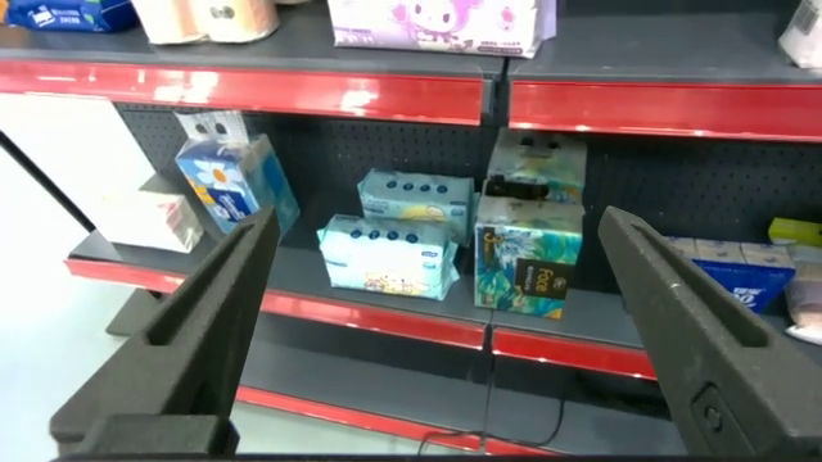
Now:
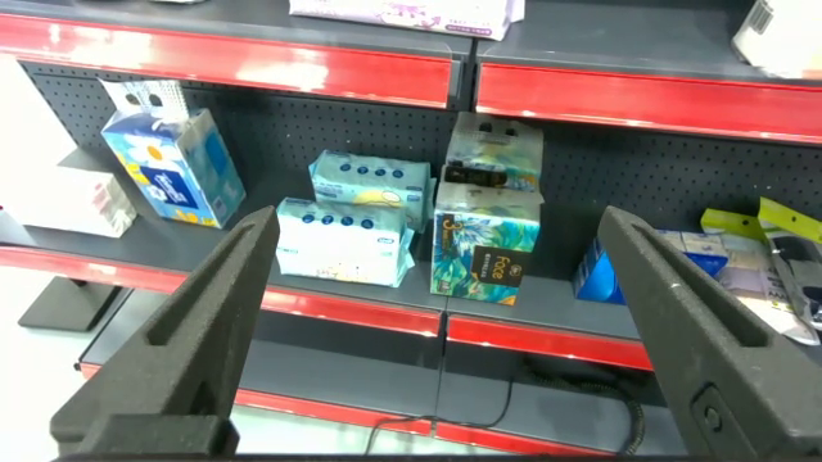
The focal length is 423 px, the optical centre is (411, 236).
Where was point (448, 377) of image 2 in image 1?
[498, 393]
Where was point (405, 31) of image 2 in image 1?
[440, 55]
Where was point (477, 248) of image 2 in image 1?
[519, 260]
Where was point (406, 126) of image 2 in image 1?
[450, 143]
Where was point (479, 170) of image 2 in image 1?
[521, 183]
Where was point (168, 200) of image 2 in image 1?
[231, 218]
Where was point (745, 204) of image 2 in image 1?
[819, 212]
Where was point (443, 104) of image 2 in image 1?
[477, 121]
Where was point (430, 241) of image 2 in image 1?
[473, 255]
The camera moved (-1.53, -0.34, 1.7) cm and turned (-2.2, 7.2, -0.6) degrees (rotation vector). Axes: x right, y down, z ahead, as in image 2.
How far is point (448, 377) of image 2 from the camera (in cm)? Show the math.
Match in image 1: (498, 393)
Lens distortion: small
With the camera's turn undone = (498, 393) rotated by (2.2, -7.2, 0.6) degrees = (441, 373)
Disparity in x = 441 - 448 = -7 px, too small to triangulate
Estimated depth: about 93.9 cm
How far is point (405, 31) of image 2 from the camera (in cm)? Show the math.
Match in image 1: (440, 55)
Lens distortion: small
With the camera's turn undone = (440, 55) rotated by (2.2, -7.2, 0.6) degrees = (389, 36)
Disparity in x = 389 - 405 = -16 px
Pixels from centre = 389 - 411 = -22 px
Depth = (focal length * move right - pixels from centre * move ahead) / disparity = (423 * (-1.53) - (-22) * 1.7) / (-16) = (-647.19 - (-37.4)) / (-16) = -609.79 / (-16) = 38.1 cm
